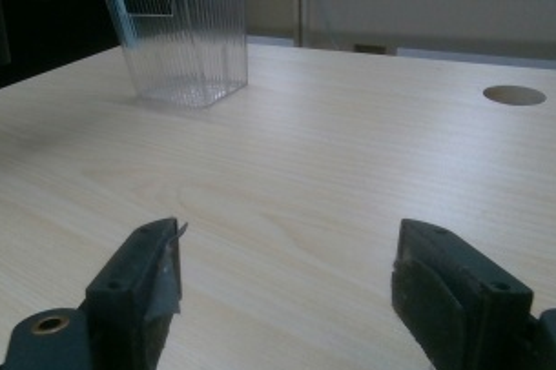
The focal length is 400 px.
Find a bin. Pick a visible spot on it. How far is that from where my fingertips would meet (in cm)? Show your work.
Where the fingertips would meet: pixel (282, 241), depth ≈ 11.2 cm
Bin: pixel (185, 55), depth ≈ 36.3 cm
Ahead = object depth − fingertip depth = 36.3 − 11.2 = 25.1 cm
Right of the fingertips ≈ -6.9 cm
Down from the fingertips ≈ -15.6 cm
Distance = √(ahead² + right² + down²) = √(25.1² + (-6.9)² + (-15.6)²) = 30.3 cm
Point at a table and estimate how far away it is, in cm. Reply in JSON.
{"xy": [303, 164], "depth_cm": 29.3}
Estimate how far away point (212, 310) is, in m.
0.19
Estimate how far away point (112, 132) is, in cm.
36.6
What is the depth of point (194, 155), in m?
0.32
